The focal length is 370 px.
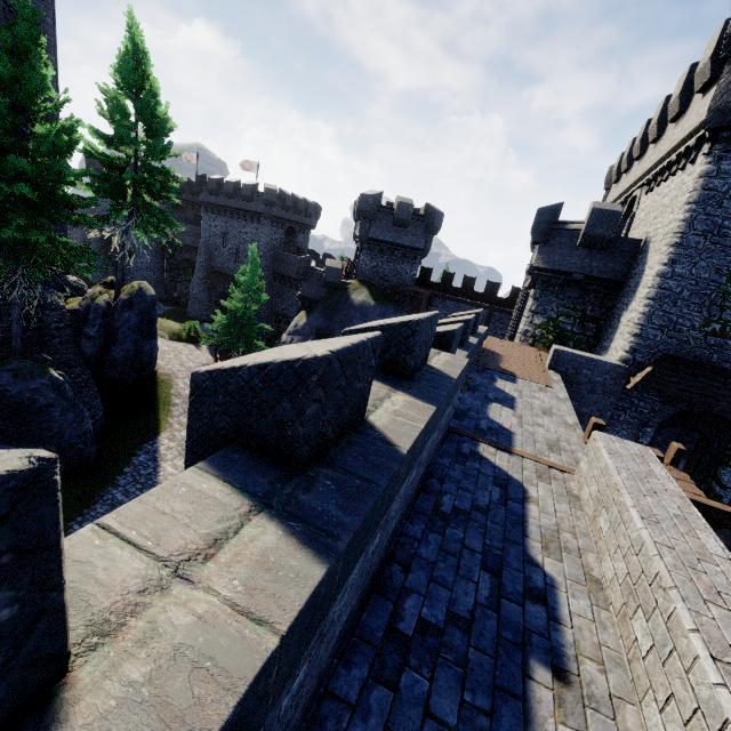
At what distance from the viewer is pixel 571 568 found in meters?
4.91

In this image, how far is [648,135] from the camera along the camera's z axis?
2134cm

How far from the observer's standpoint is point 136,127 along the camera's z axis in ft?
58.0

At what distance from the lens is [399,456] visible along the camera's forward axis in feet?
11.3

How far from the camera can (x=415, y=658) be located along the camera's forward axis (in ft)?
11.2

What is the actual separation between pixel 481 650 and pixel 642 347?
619 inches

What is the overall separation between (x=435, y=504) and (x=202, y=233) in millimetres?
49509

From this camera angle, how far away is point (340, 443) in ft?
11.4

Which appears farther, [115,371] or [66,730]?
[115,371]

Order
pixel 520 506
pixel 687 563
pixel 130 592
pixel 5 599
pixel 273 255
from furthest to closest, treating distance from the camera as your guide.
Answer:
pixel 273 255 > pixel 520 506 > pixel 687 563 > pixel 130 592 > pixel 5 599

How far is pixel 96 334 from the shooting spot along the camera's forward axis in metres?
19.8

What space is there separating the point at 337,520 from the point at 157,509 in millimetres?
1137

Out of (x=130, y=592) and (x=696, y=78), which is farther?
(x=696, y=78)

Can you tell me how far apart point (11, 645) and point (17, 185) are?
18.1m

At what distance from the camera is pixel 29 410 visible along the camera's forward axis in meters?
15.4

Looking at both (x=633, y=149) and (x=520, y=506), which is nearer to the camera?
(x=520, y=506)

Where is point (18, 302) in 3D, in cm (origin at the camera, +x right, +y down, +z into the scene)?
(-1451, -265, 1530)

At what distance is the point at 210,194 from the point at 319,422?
49334mm

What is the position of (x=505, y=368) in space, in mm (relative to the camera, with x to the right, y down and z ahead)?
(5682, 116, 14844)

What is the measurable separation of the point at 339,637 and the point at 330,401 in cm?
207

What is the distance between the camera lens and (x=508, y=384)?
12.9 metres

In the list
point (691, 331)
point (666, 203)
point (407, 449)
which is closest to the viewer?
point (407, 449)

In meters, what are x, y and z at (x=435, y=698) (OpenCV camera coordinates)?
(0.60, 2.85, 3.13)
